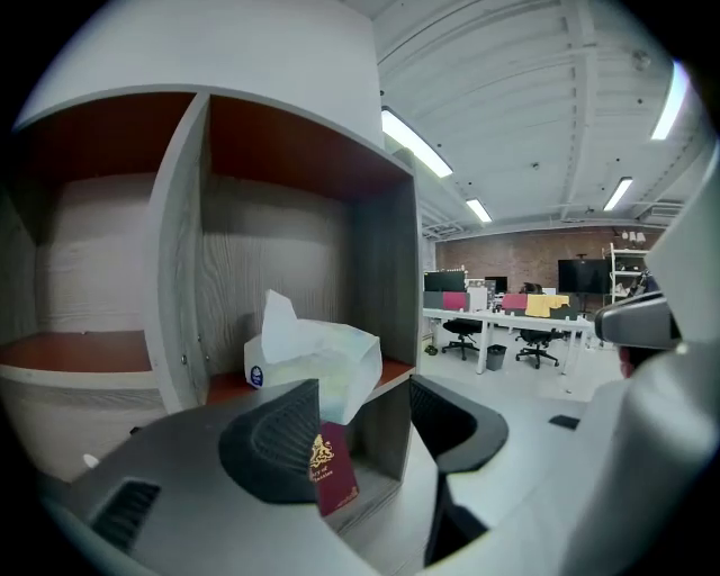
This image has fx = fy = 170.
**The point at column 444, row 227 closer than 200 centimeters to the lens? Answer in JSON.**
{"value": false}

